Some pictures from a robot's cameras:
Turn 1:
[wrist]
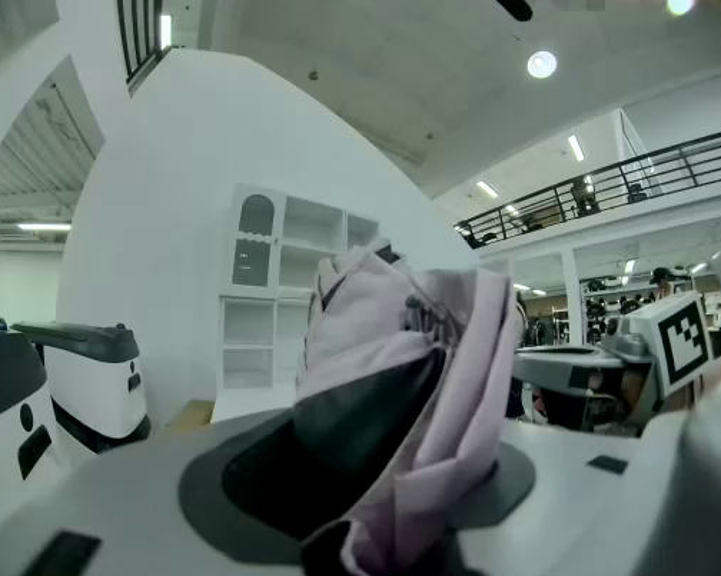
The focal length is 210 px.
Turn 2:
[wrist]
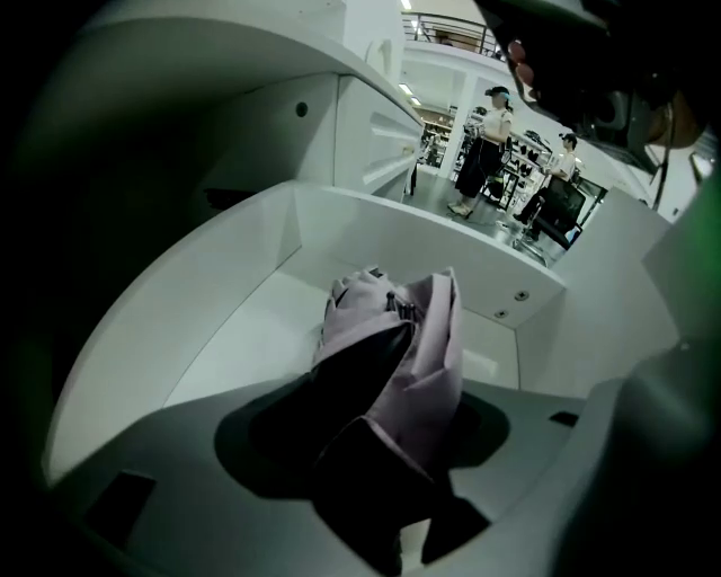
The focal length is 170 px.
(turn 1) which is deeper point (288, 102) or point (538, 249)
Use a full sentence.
Of point (288, 102) and point (538, 249), the one farther from the camera is point (538, 249).

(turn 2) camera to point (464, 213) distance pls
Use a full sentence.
The camera is separated from point (464, 213) by 174 cm.

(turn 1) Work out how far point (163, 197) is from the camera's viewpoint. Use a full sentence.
Along the camera's viewing axis, point (163, 197) is 99 cm out.

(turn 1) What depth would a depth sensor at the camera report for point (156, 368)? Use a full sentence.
Point (156, 368) is at a depth of 87 cm.

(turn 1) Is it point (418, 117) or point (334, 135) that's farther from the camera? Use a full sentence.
Seen from the camera, of point (418, 117) and point (334, 135) the further one is point (418, 117).

